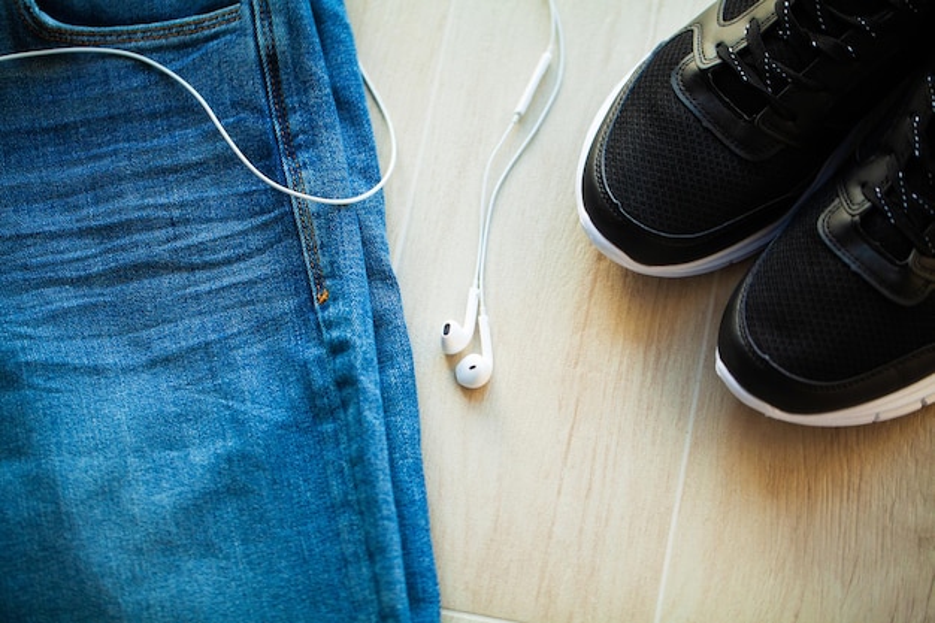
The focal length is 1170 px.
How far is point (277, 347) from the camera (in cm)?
53.2
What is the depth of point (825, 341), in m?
0.515
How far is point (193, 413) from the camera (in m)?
0.528
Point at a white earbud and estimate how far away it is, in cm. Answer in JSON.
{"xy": [477, 362], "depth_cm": 55.6}
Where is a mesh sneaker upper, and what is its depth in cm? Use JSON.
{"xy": [686, 159], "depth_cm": 53.5}
